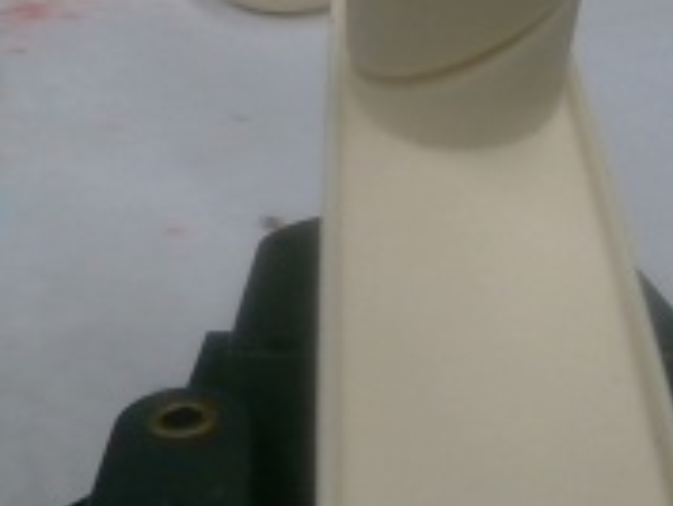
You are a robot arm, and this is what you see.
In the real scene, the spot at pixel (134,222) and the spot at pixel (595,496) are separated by 207 mm, point to point.
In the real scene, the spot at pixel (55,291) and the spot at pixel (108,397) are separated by 42 mm, point to point.
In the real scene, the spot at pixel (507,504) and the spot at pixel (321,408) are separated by 18 mm, point to point.
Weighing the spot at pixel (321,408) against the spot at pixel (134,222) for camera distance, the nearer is the spot at pixel (321,408).
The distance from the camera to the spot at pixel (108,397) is 208 mm.
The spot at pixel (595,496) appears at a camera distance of 69 mm.
